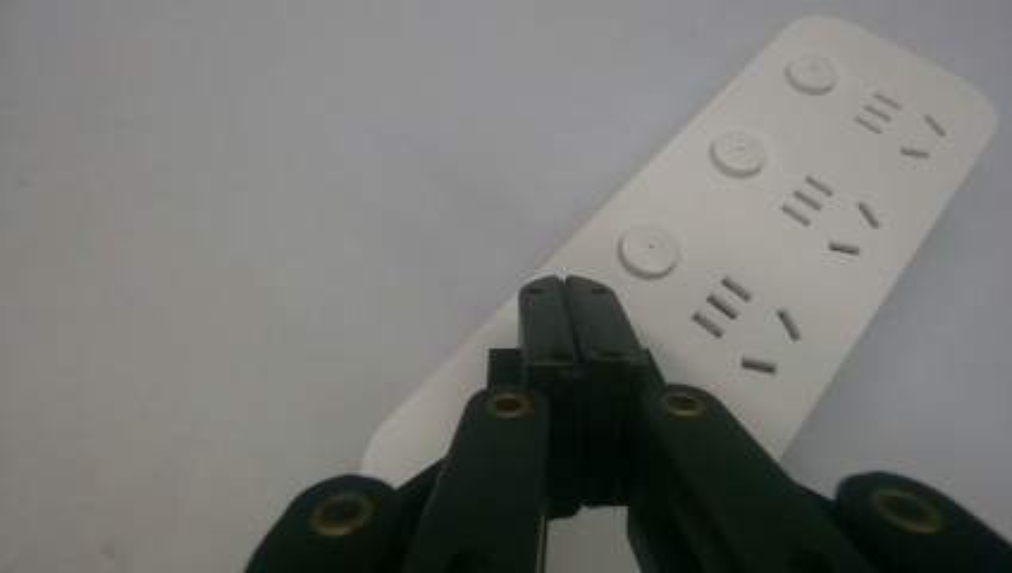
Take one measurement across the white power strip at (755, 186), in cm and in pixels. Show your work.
Physical size ≈ 6.9 cm
Opposite edges: (681, 133), (891, 283)
Size in pixels = √((891 - 681)² + (283 - 133)²) = 258 px
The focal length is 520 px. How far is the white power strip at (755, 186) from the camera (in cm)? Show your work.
Distance = focal length × physical size / size in pixels = 520 × 6.9 / 258 = 13.9 cm
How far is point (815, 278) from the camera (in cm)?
13.4
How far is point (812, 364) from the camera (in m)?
0.124
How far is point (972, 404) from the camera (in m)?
0.151
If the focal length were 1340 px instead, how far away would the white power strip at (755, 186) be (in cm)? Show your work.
Distance = focal length × physical size / size in pixels = 1340 × 6.9 / 258 = 35.8 cm
